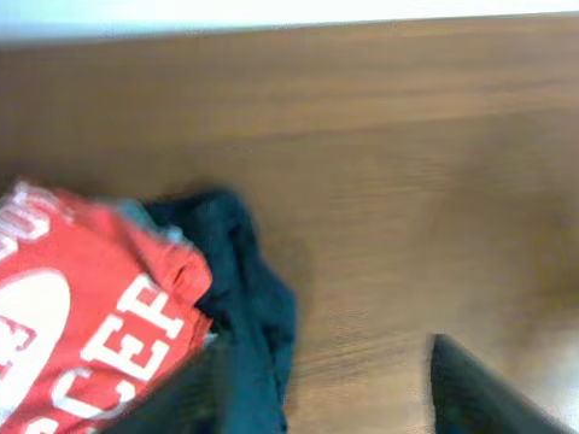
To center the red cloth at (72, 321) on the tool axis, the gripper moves 0.182 meters to the left and 0.115 meters down.
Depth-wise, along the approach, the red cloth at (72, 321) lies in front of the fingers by 0.144 meters.
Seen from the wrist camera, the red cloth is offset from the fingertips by 0.182 meters to the left.
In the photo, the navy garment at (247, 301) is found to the left of the gripper.
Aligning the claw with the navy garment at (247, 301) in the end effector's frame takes 0.077 meters to the left and 0.160 meters down.
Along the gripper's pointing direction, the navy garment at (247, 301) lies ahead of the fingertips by 0.224 meters.
